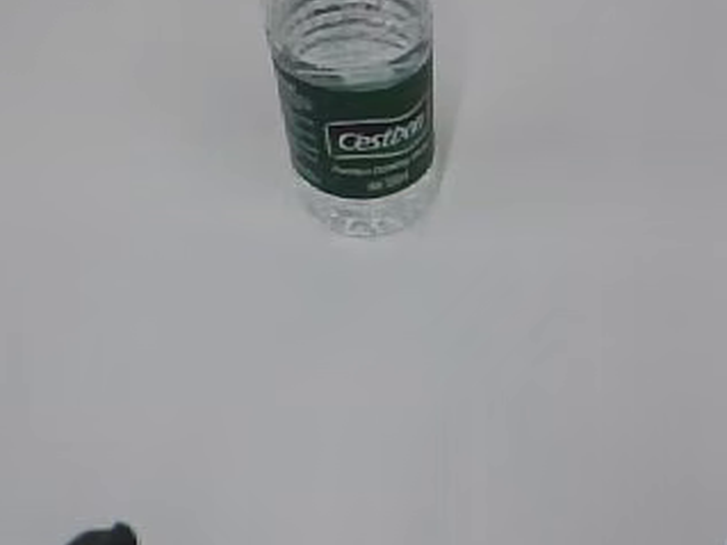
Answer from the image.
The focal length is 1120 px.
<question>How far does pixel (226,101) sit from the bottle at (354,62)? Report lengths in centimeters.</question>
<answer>13.6</answer>
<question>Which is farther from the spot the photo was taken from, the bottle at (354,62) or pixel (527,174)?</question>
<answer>pixel (527,174)</answer>
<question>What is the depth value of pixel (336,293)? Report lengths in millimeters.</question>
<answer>435</answer>
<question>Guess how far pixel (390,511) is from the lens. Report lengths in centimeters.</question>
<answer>37.1</answer>
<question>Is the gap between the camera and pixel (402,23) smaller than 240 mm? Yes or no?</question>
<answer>no</answer>
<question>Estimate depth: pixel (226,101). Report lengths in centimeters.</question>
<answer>51.3</answer>
